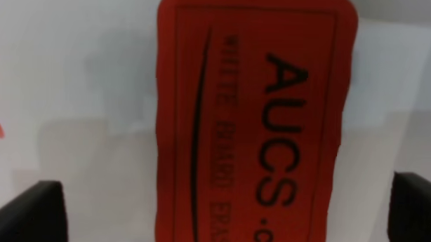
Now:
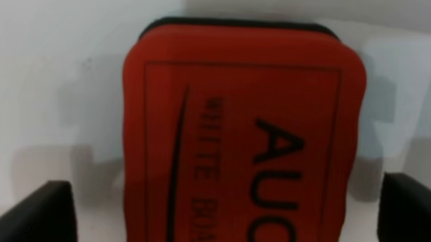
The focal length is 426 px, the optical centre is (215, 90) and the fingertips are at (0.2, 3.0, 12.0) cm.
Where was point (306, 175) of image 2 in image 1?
[308, 102]
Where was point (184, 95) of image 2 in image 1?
[208, 34]
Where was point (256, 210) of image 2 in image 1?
[267, 133]
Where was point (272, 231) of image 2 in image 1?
[280, 151]
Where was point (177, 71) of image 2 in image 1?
[201, 13]
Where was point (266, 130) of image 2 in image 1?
[275, 64]
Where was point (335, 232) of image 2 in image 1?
[333, 153]
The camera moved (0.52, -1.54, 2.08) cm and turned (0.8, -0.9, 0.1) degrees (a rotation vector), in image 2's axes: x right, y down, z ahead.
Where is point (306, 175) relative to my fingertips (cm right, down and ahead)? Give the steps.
Same point in image 1: (308, 102)
Lens distortion: small
Corrected for the turn = (308, 102) rotated by (-0.8, 0.9, -0.1) degrees = (315, 108)
Disparity in y = 108 - 175 = -67 px
Pixels from centre = 108 - 90 = 18 px
Depth = (focal length · move down - pixels from centre · move ahead) / disparity = (426 · (-1.54) - 18 · 2.08) / (-67) = (-656.04 - 37.44) / (-67) = -693.48 / (-67) = 10.4 cm
Right of the camera = (x - centre x) · depth / focal length = (306 - 215) · 10.4 / 426 = 2.2 cm
Down from the camera = (y - centre y) · depth / focal length = (175 - 90) · 10.4 / 426 = 2.1 cm
From the fingertips = (right, down, depth) - fingertips = (2.2, 2.1, 10.4) - (0.2, 3.0, 12.0) = (2.0, -0.9, -1.6) cm
Would the fingertips close on that exact spot? maybe
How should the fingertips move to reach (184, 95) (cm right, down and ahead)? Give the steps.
Same point in image 1: (208, 34)
Lens distortion: small
Corrected for the turn = (208, 34) rotated by (-0.8, 0.9, -0.1) degrees = (215, 40)
Disparity in y = 40 - 95 = -55 px
Pixels from centre = 40 - 90 = -50 px
Depth = (focal length · move down - pixels from centre · move ahead) / disparity = (426 · (-1.54) - (-50) · 2.08) / (-55) = (-656.04 - (-104)) / (-55) = -552.04 / (-55) = 10.0 cm
Right of the camera = (x - centre x) · depth / focal length = (184 - 215) · 10.0 / 426 = -0.7 cm
Down from the camera = (y - centre y) · depth / focal length = (95 - 90) · 10.0 / 426 = 0.1 cm
From the fingertips = (right, down, depth) - fingertips = (-0.7, 0.1, 10.0) - (0.2, 3.0, 12.0) = (-0.9, -2.9, -2.0) cm
Would the fingertips close on that exact spot? no
